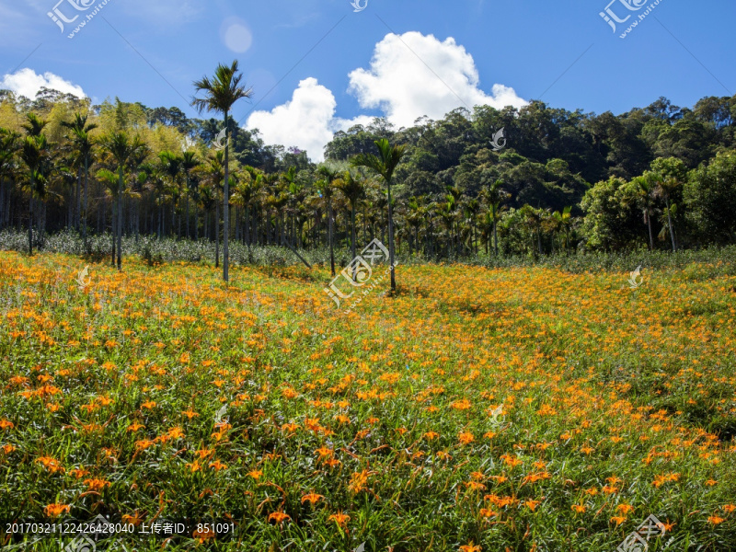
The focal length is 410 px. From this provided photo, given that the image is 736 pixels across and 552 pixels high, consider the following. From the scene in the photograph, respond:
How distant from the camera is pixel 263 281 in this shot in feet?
58.0

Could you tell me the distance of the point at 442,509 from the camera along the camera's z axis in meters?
3.30

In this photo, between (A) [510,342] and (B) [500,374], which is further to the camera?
(A) [510,342]

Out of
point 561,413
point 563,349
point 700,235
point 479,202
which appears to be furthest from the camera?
point 479,202

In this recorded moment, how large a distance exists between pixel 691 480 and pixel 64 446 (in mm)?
5959

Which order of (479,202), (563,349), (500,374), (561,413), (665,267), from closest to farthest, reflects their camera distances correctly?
1. (561,413)
2. (500,374)
3. (563,349)
4. (665,267)
5. (479,202)

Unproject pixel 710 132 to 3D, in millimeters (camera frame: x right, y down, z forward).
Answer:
(52066, -21766, 63258)

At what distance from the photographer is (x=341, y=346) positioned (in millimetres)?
6849

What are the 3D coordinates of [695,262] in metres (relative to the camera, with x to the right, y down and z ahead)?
(16.83, -0.69, 21.35)

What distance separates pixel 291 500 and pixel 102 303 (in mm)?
5319

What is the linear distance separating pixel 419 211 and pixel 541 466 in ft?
123

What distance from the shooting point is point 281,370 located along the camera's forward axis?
16.9ft

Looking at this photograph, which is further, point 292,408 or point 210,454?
point 292,408

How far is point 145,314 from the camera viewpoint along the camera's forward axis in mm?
6327

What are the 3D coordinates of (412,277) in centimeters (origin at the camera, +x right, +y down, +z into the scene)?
(246, 7, 2280)

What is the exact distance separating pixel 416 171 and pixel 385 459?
71551mm

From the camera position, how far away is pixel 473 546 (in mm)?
2815

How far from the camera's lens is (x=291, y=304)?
33.1 feet

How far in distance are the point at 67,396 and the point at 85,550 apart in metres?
1.64

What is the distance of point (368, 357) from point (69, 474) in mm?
4349

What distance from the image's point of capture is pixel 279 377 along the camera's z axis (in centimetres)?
492

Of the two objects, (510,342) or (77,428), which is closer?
(77,428)

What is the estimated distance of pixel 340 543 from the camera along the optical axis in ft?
9.12
